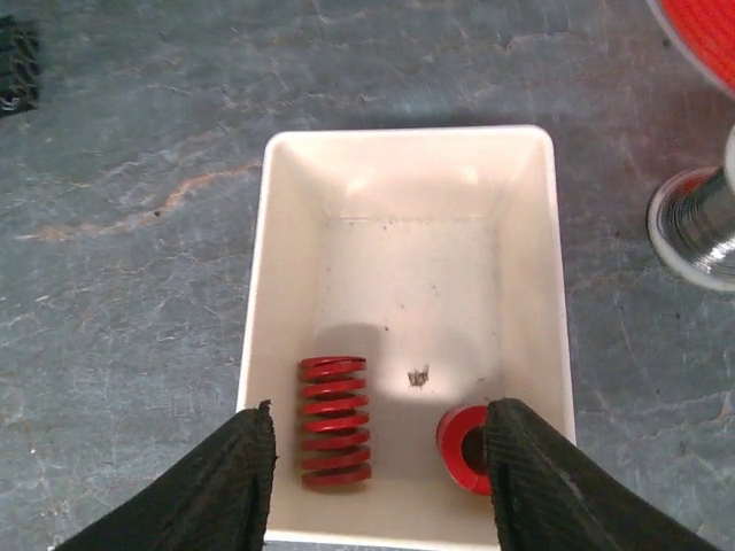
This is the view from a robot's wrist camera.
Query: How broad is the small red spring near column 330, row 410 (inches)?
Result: 1.1 inches
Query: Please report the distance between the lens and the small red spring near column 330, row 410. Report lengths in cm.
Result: 18.3 centimetres
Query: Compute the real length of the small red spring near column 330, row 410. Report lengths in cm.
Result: 5.2 centimetres
